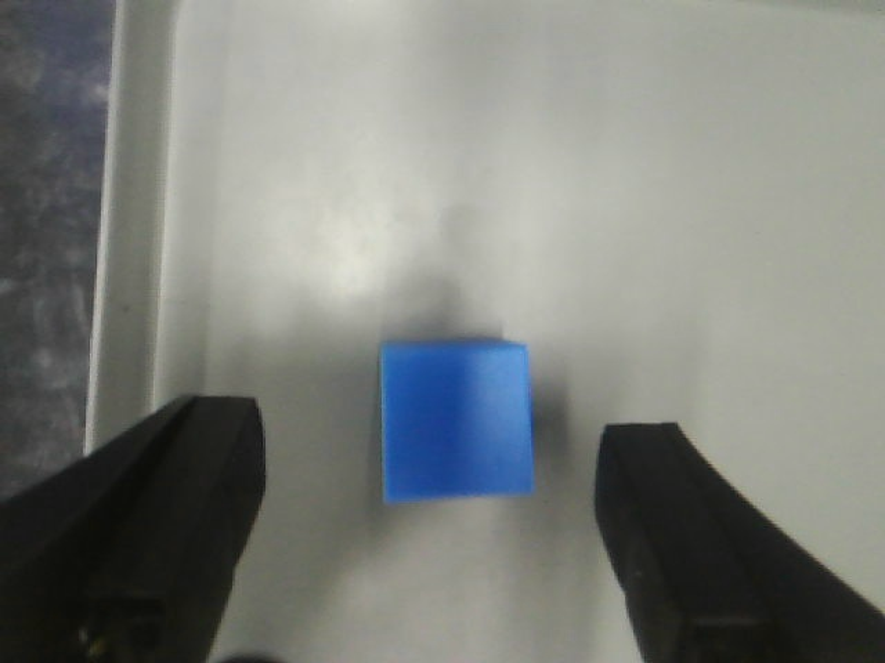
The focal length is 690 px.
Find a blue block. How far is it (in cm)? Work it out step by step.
Pixel: (457, 397)
Edge pixels: (454, 342), (459, 496)
Apparent size = sqrt((459 - 454)^2 + (496 - 342)^2) = 154 px
Real size ≈ 3.5 cm
Depth = focal length * real size / apparent size = 690 * 3.5 / 154 = 15.7 cm
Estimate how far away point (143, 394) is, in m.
0.182
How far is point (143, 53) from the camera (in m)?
0.182
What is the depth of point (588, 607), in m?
0.196
